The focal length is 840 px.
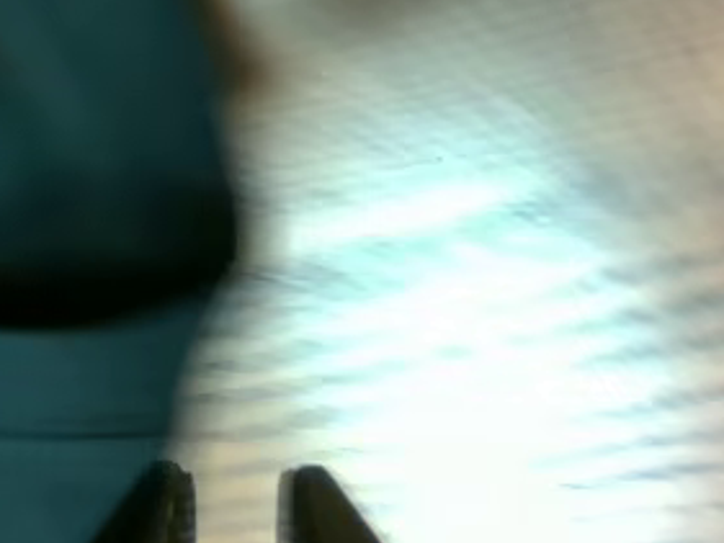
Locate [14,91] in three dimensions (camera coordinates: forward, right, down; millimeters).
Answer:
(128, -57, -29)

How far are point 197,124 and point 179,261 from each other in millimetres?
27

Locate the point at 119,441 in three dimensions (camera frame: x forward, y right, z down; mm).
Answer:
(172, -51, 35)

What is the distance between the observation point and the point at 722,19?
126 millimetres

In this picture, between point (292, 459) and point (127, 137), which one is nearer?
point (127, 137)

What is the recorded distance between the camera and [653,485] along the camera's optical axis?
175 millimetres

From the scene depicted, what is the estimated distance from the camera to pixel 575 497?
17.8cm

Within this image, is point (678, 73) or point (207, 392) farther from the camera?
point (207, 392)

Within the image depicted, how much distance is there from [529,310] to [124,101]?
0.08m

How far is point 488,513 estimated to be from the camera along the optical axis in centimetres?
18.3

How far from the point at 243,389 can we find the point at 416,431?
3.5cm

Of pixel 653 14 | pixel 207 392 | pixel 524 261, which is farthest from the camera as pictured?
pixel 207 392

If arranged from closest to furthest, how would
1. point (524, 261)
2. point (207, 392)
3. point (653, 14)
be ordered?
point (653, 14) → point (524, 261) → point (207, 392)

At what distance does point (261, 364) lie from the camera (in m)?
0.17

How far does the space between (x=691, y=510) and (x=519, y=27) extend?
104 mm

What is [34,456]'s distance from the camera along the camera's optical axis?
0.17m

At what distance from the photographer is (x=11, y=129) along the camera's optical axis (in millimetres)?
132

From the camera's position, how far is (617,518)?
180 mm

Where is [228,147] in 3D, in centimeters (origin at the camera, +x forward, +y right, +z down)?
(14.0, -2.3, -2.1)

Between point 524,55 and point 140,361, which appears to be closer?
point 524,55

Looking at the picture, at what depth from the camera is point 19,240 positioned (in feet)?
0.47

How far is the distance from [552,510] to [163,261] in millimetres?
94

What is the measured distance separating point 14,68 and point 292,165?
0.05m
